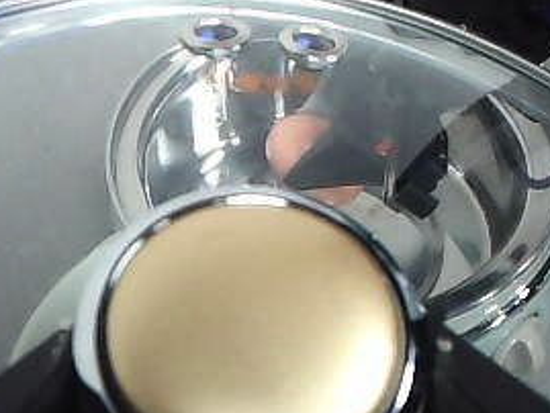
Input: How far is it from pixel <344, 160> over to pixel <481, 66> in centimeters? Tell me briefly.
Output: Between pixel <344, 160> and pixel <481, 66>, the distance is 3.8 centimetres.
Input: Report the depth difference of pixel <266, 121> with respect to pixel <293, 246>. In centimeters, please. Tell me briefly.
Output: Taking pixel <293, 246> as the reference, pixel <266, 121> is farther away by 9.8 centimetres.
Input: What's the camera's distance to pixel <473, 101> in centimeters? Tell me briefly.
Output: The depth of pixel <473, 101> is 20.9 centimetres.
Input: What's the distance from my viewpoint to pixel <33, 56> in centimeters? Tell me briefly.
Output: The depth of pixel <33, 56> is 19.6 centimetres.
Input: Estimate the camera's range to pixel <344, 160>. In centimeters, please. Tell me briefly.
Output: The estimated depth of pixel <344, 160> from the camera is 21.7 centimetres.
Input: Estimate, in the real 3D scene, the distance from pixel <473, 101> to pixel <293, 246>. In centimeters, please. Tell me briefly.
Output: Measured point to point, pixel <473, 101> and pixel <293, 246> are 10.5 centimetres apart.
